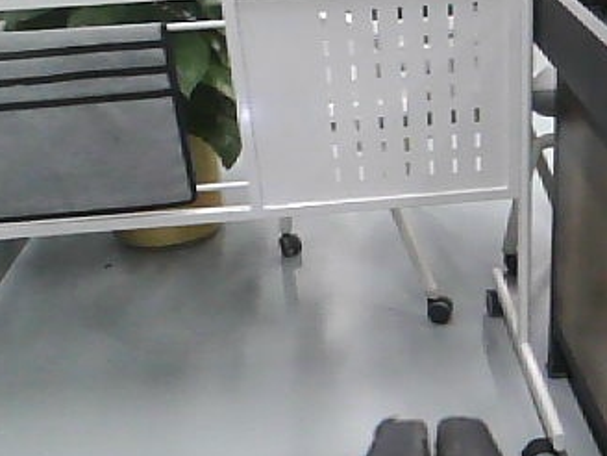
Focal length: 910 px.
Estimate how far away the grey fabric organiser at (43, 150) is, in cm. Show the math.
Physical size ≈ 29.7 cm
Opposite edges: (34, 31), (48, 216)
Size in the image = √((48 − 34)² + (216 − 31)²) = 186 px
Depth = focal length × physical size ÷ size in the image = 910 × 29.7 ÷ 186 = 145.3 cm
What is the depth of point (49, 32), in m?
1.356
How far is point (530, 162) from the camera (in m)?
1.528
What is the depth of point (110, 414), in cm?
175.1
